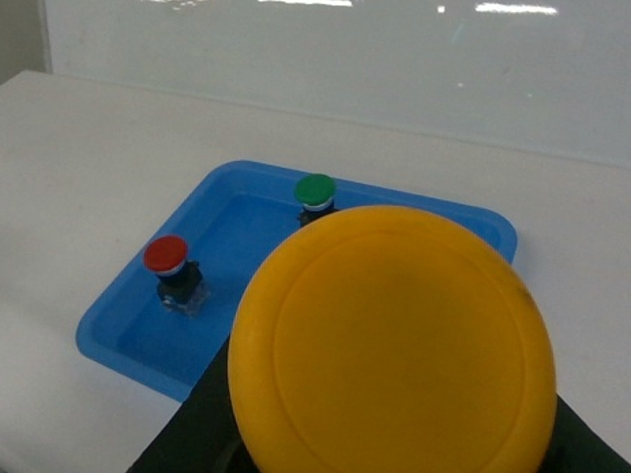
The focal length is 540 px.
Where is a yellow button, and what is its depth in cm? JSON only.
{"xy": [393, 365], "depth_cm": 6.4}
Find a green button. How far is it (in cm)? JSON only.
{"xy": [316, 188], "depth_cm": 48.2}
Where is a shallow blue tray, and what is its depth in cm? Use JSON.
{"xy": [240, 211], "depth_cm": 59.5}
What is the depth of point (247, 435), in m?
0.062
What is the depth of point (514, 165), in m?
0.575
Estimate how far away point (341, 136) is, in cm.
66.8
